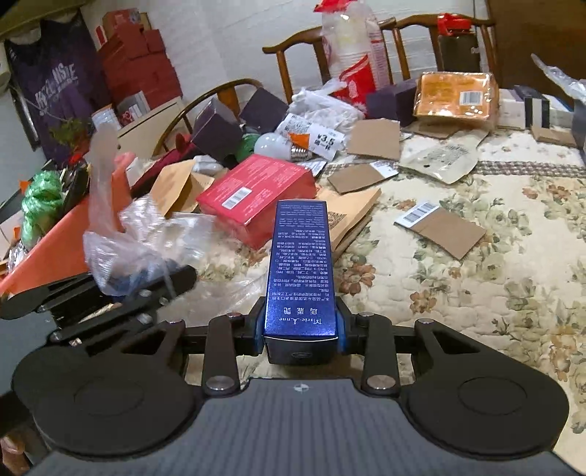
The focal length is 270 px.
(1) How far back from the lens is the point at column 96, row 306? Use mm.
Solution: 151 millimeters
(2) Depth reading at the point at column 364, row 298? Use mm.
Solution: 171 millimeters
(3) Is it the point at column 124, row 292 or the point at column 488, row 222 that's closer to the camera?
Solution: the point at column 124, row 292
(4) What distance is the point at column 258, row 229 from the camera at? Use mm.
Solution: 235 millimeters
